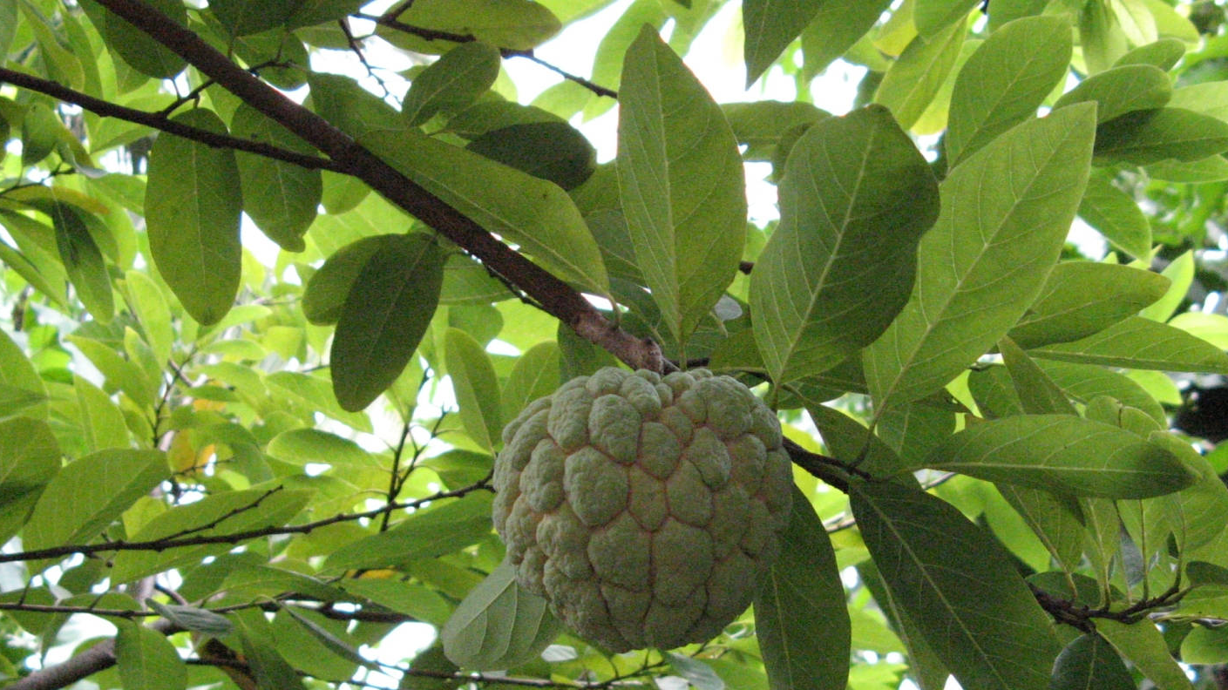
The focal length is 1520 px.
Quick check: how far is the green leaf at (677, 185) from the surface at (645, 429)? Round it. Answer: 3 in
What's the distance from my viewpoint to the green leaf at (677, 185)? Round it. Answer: 17 in
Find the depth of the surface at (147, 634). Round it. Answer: 24 in
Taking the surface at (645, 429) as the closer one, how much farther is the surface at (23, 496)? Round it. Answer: 6 in
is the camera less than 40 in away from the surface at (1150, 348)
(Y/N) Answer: Y
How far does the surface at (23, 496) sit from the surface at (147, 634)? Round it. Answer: 3 in
